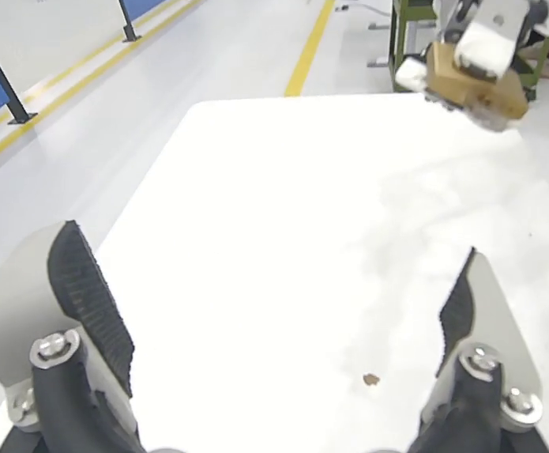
1. When you look at this picture and think about how far things are from the camera, which would you say is nearer, the point at [220, 28] or the lock at pixel [473, 83]?
the lock at pixel [473, 83]
2. What depth would a depth sensor at the camera report for the point at [18, 209]?
~167.7 cm
3. I need to know: is the point at [141, 194] over 40 cm from the camera? (Y/N)
Y
4. From the camera, how far is the point at [45, 335]?
~7.8 cm
5. What's the camera depth reading for the point at [330, 382]?
~33.6 cm
6. Which would the camera see as farther away: the point at [74, 284] or the point at [149, 0]?
the point at [149, 0]
